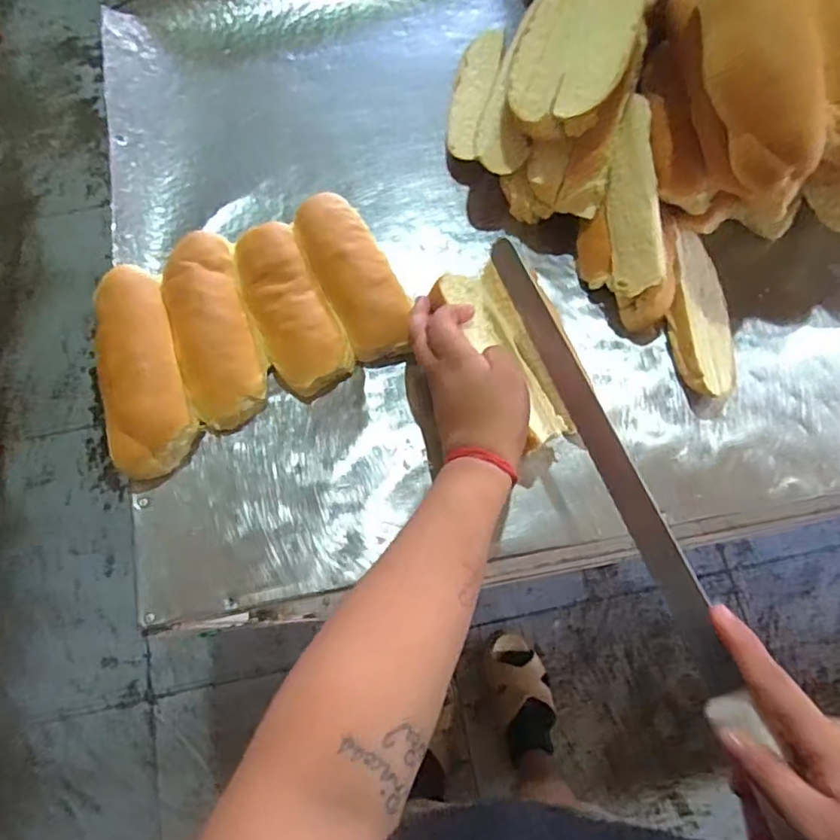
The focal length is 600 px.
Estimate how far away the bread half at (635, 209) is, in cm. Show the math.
Endpoints: (631, 96), (640, 294)
True size ≈ 15.0 cm
Size in pixels = √((640 − 631)² + (294 − 96)²) = 198 px
Distance = focal length × true size / size in pixels = 600 × 15.0 / 198 = 45.5 cm
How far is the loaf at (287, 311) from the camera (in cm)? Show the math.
Endpoints: (256, 226), (326, 393)
True size ≈ 14.2 cm
Size in pixels = √((326 − 256)² + (393 − 226)²) = 181 px
Distance = focal length × true size / size in pixels = 600 × 14.2 / 181 = 47.1 cm
